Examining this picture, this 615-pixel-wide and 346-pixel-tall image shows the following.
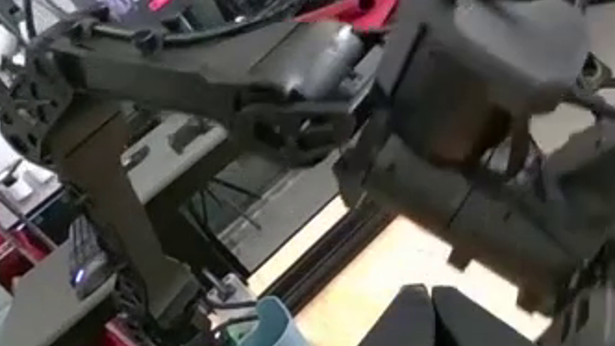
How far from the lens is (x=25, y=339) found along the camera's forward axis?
1127mm

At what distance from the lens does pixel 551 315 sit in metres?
0.279

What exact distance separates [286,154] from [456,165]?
84 millimetres

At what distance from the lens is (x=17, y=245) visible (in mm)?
2194

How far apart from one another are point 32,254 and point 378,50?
2.197 m

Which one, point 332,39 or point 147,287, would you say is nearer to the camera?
point 332,39

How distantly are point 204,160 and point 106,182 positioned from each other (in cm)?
56.9

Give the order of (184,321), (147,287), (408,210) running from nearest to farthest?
(408,210) → (147,287) → (184,321)

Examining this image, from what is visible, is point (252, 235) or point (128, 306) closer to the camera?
point (128, 306)

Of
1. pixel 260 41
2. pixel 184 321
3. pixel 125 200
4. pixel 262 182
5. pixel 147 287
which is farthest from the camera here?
pixel 262 182

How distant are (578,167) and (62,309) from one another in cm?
106.4

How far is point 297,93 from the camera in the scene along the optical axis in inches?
11.37

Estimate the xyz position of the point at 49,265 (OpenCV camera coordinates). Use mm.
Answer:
(-612, 224, 1510)

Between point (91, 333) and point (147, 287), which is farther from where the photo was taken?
point (91, 333)

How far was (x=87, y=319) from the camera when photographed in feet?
3.485

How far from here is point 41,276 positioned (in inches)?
57.55

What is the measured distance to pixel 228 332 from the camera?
72.7 centimetres

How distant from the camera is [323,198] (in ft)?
10.495

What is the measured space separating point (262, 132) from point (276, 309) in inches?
14.44

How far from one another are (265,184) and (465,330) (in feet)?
11.893

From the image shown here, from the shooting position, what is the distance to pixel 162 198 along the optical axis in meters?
1.065

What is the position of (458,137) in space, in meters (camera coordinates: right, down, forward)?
(0.065, -0.015, 0.253)

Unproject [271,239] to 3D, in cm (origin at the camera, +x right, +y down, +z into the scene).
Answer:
(-18.0, 35.2, 319.3)
